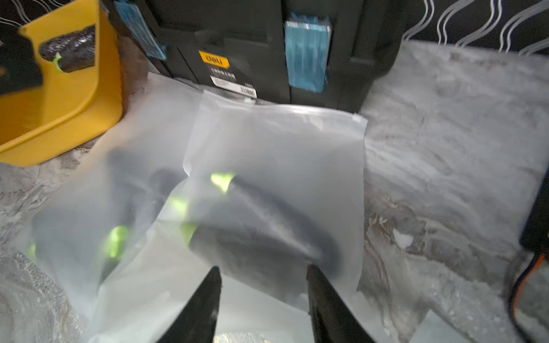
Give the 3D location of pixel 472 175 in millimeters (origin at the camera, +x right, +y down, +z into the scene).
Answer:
(255, 9, 237)

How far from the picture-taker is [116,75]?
39.2 cm

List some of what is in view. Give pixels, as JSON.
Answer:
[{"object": "dark eggplant", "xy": [267, 234]}]

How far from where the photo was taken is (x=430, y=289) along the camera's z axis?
0.670ft

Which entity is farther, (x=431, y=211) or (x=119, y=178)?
(x=119, y=178)

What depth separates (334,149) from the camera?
279mm

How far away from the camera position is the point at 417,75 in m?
0.302

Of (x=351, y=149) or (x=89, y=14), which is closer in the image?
(x=351, y=149)

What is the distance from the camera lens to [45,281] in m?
0.281

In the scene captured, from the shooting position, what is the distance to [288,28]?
18.9 centimetres

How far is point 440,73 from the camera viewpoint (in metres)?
0.296

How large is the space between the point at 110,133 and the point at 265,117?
29.4cm

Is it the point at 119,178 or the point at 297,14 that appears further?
the point at 119,178

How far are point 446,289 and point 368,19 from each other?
261 mm

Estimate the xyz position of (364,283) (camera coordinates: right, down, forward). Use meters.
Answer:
(0.111, 0.121, 0.216)

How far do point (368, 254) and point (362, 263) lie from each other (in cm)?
1.2

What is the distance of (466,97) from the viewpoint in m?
0.275

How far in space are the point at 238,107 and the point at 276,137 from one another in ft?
0.299
